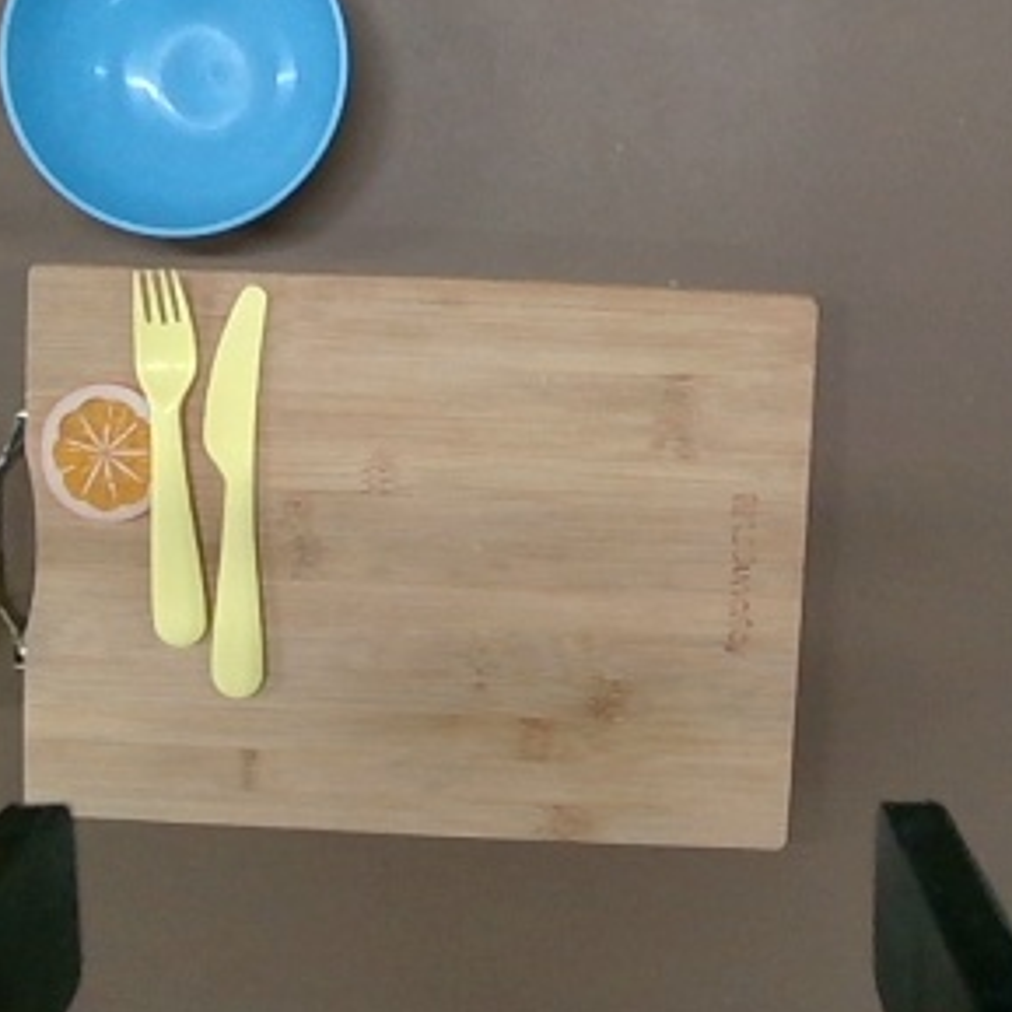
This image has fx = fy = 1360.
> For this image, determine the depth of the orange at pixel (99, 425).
56.5 centimeters
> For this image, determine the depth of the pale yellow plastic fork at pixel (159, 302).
56.0 centimeters
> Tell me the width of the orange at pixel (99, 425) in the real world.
4.6 centimeters
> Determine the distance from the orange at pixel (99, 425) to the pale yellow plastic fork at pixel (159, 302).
5.8 centimeters
